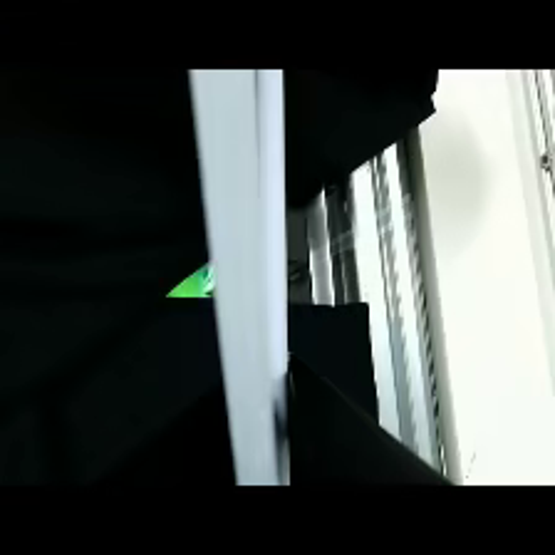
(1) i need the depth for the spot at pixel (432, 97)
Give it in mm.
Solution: 323
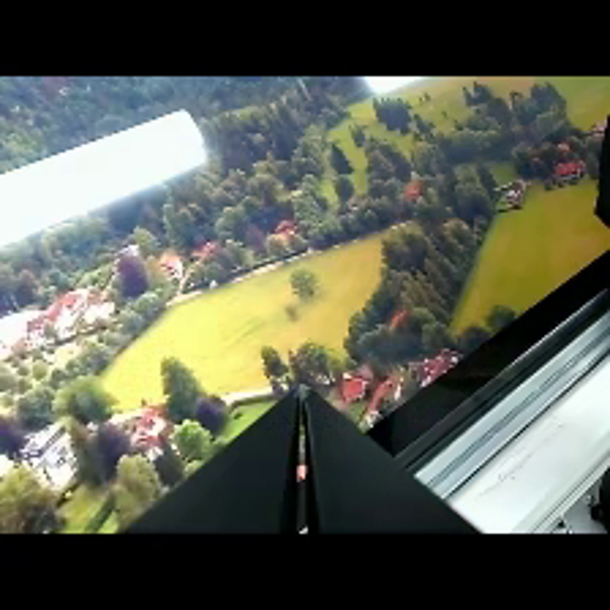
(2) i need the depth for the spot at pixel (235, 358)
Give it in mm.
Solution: 547
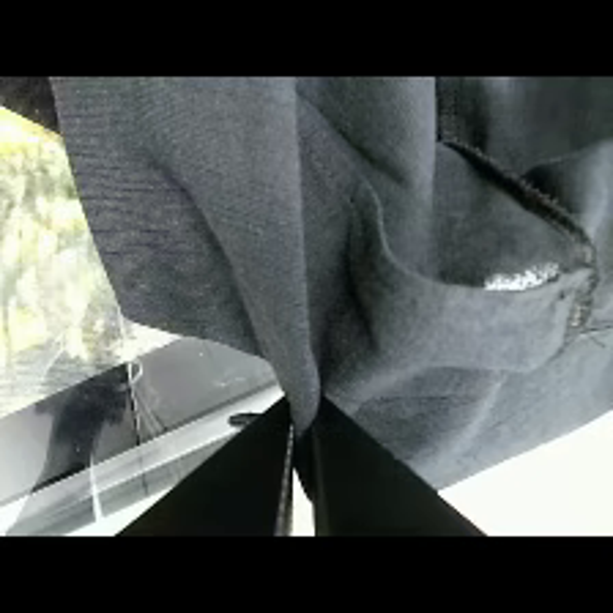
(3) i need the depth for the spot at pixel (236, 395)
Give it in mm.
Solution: 256
